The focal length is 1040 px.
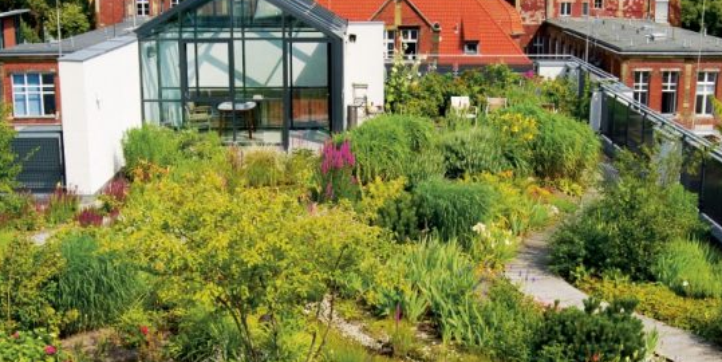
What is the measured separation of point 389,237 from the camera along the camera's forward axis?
14.5m

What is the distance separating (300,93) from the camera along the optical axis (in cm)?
2480

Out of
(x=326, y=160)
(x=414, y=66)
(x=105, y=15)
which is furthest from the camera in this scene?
(x=105, y=15)

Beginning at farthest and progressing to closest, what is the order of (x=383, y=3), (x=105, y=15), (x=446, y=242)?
(x=105, y=15) → (x=383, y=3) → (x=446, y=242)

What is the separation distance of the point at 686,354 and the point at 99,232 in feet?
23.2

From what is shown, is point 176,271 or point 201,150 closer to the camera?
point 176,271

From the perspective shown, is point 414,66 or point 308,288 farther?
point 414,66

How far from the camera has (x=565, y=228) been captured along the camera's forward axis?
15.8 m

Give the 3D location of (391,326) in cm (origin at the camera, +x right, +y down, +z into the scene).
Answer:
(39, 186, 1329)

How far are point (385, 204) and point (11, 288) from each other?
5898 mm

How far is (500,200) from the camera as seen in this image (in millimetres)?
17372

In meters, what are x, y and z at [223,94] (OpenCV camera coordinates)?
(-3.23, -2.02, 24.46)

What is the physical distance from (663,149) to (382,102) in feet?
33.5

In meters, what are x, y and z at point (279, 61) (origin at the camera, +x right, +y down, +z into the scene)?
(-1.91, -2.80, 24.41)

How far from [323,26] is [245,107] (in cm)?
262

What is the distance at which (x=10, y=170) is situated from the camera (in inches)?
751

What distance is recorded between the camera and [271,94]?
24.7 meters

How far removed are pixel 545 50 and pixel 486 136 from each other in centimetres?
3055

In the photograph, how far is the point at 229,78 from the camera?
79.8 ft

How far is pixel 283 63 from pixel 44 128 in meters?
5.85

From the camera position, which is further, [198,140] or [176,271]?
[198,140]

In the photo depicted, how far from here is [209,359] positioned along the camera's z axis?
37.9 feet

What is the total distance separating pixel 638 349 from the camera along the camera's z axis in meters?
11.4
